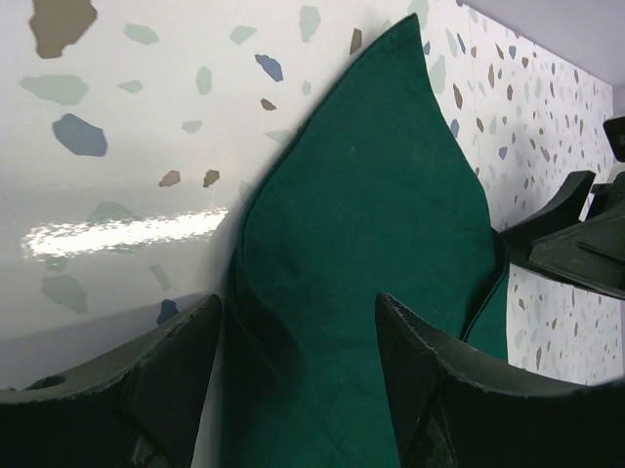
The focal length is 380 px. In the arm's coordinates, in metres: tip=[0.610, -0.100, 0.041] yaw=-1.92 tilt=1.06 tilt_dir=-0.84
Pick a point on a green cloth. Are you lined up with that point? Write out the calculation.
Green cloth: pixel (369, 207)
Spot straight below the gripper: (267, 295)
Error right in the image ≈ 0.064 m
Error up in the image ≈ 0.043 m
Image right, in the arm's axes = (cos(yaw), sin(yaw)) = (cos(-1.92), sin(-1.92)) = (-0.342, -0.940)
Image up, in the arm's axes = (-sin(yaw), cos(yaw)) = (0.940, -0.342)
Move = error right × image right + error up × image up = 0.064 × (-0.342, -0.940) + 0.043 × (0.940, -0.342) = (0.019, -0.075) m
Goal = tip + move = (0.610, -0.100) + (0.019, -0.075) = (0.629, -0.175) m
Length of the move = √(0.019² + (-0.075)²) = 0.077 m
Lined up (within 0.02 m)? 0.077 ≥ 0.02, so no
